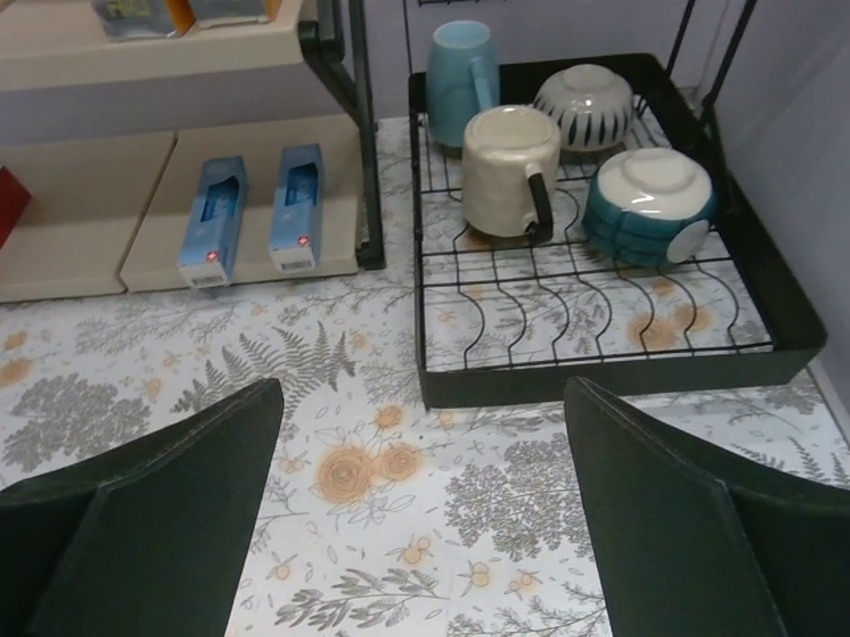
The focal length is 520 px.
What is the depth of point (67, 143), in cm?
63.7
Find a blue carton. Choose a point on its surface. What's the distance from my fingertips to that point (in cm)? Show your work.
Where the fingertips would meet: at (420, 391), depth: about 14.9 cm
Blue carton: at (207, 252), depth: about 45.3 cm
Forward = object depth - fingertip depth = 45.3 - 14.9 = 30.4 cm
Right of the fingertips: about -18.8 cm
Down from the fingertips: about -8.2 cm
Total distance = sqrt(forward^2 + right^2 + down^2) = sqrt(30.4^2 + (-18.8)^2 + (-8.2)^2) = 36.7 cm
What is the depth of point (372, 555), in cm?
35.6
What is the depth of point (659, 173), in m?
0.433
